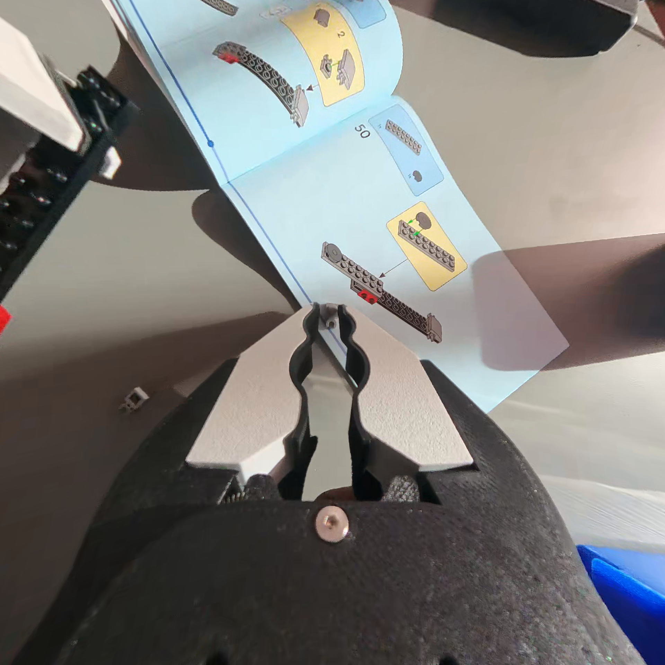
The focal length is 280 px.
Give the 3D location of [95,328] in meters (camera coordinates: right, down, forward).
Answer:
(-0.125, -0.002, 0.147)

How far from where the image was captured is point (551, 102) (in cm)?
19.6

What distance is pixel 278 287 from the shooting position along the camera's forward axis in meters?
0.16

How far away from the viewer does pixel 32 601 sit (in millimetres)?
130

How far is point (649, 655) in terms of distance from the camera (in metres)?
0.11

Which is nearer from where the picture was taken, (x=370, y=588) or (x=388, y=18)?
(x=370, y=588)

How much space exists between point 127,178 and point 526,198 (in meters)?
0.25

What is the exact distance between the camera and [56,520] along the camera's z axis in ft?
0.44

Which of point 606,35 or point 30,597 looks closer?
point 30,597

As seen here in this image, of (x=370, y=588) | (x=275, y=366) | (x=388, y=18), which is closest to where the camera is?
(x=370, y=588)

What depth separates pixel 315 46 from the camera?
0.477 feet

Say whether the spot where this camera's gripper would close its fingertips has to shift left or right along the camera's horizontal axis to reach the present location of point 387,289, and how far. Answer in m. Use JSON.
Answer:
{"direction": "right", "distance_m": 0.034}

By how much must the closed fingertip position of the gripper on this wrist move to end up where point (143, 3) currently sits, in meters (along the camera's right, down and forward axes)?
(-0.112, -0.183, 0.015)

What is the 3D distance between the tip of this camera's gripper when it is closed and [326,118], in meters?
0.11

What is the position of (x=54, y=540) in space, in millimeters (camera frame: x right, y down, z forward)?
(-133, 99, 133)

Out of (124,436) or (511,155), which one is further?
(511,155)

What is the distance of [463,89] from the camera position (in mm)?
189

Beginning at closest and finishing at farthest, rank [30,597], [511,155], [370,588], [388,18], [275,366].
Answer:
[370,588], [275,366], [30,597], [388,18], [511,155]

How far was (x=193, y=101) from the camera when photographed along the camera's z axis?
13.8 centimetres

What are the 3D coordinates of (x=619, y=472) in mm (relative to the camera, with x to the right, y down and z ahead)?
(173, 85, 168)

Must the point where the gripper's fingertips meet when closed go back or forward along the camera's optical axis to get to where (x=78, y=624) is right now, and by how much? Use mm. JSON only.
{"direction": "back", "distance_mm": 111}

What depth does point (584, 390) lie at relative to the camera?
0.566 feet

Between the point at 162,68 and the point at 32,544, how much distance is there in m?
0.24

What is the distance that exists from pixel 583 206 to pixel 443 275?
115 mm

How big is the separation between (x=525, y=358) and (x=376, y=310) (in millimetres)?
97

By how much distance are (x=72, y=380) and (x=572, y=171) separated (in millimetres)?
330

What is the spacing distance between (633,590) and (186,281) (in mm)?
250
